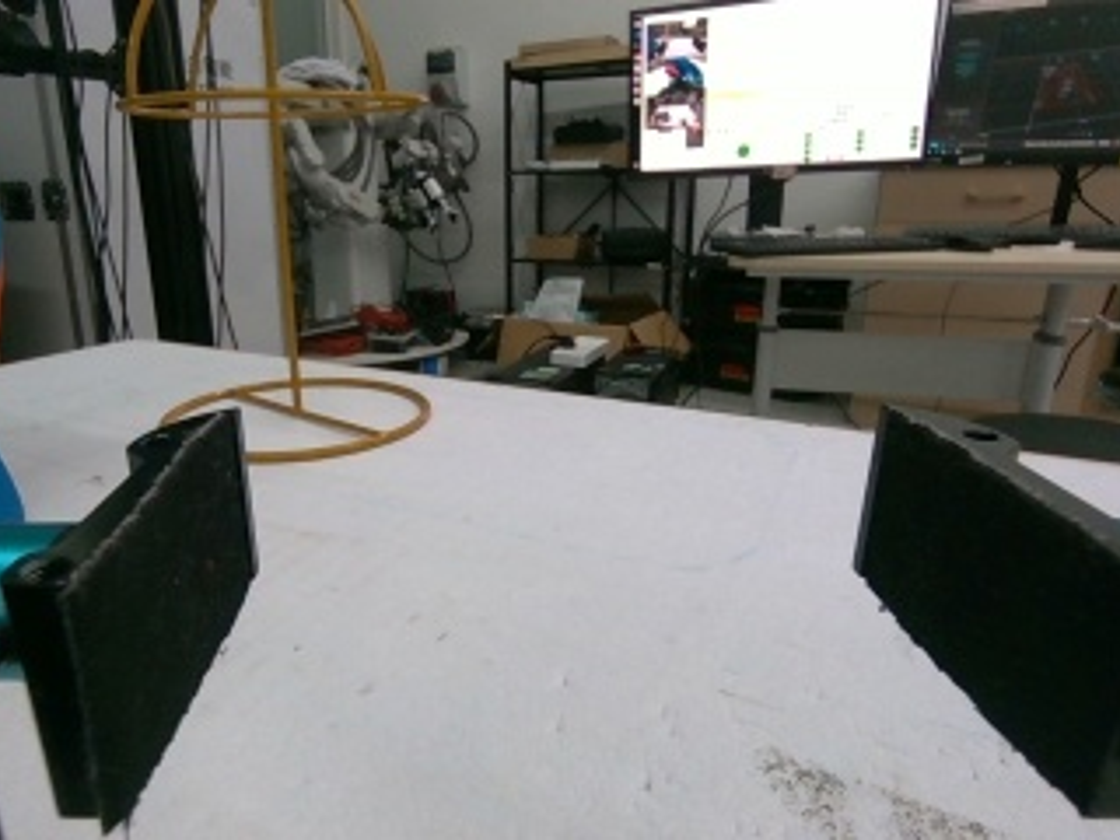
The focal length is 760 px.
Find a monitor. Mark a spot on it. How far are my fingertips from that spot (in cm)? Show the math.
Where the fingertips would meet: pixel (535, 463), depth ~ 11.2 cm
Monitor: pixel (785, 82), depth ~ 158.6 cm
Ahead = object depth - fingertip depth = 158.6 - 11.2 = 147.4 cm
Right of the fingertips ~ 64.2 cm
Down from the fingertips ~ -71.3 cm
Distance = sqrt(ahead**2 + right**2 + down**2) = sqrt(147.4**2 + 64.2**2 + (-71.3)**2) = 175.9 cm
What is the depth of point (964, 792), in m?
0.17
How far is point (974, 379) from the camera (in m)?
1.71
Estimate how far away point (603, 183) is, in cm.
335.5
